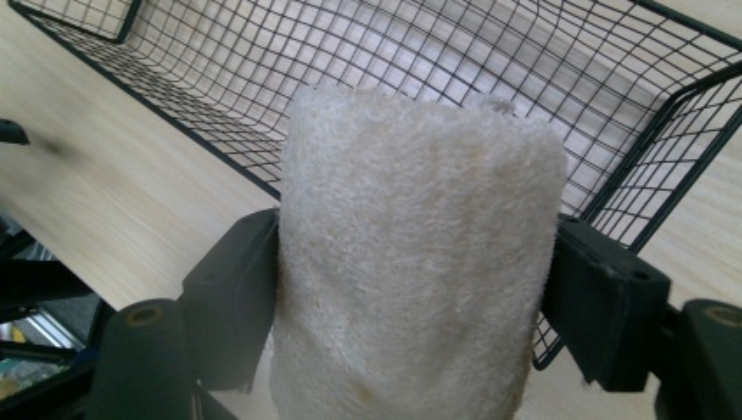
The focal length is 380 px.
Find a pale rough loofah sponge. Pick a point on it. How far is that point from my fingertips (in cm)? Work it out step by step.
Where the fingertips would meet: at (400, 231), depth ≈ 11.2 cm
Pale rough loofah sponge: at (424, 186), depth ≈ 6.3 cm
Ahead = object depth - fingertip depth = 6.3 - 11.2 = -4.9 cm
Right of the fingertips ≈ 0.0 cm
Down from the fingertips ≈ -1.0 cm
Total distance = sqrt(ahead^2 + right^2 + down^2) = sqrt((-4.9)^2 + 0.0^2 + (-1.0)^2) = 5.0 cm
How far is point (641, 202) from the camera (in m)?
0.207
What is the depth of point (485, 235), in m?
0.067
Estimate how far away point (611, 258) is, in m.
0.073
